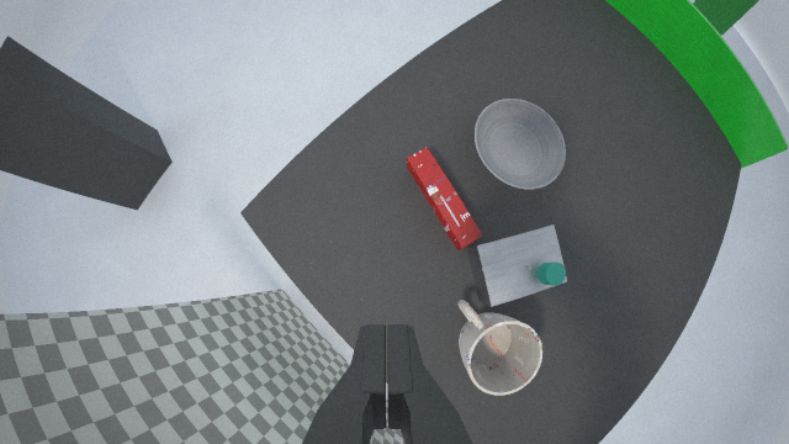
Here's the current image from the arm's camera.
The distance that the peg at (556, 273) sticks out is 26 mm.
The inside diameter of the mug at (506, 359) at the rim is 84 mm.
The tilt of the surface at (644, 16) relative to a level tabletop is 90°.
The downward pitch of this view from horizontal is 81°.
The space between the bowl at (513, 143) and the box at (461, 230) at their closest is 58 mm.
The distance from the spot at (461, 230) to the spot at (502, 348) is 187 mm.
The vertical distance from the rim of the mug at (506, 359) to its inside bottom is 94 mm.
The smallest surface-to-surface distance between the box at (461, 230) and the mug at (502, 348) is 65 mm.
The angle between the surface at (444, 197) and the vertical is 90°.
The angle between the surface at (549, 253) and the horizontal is 0°.
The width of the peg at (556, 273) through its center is 28 mm.
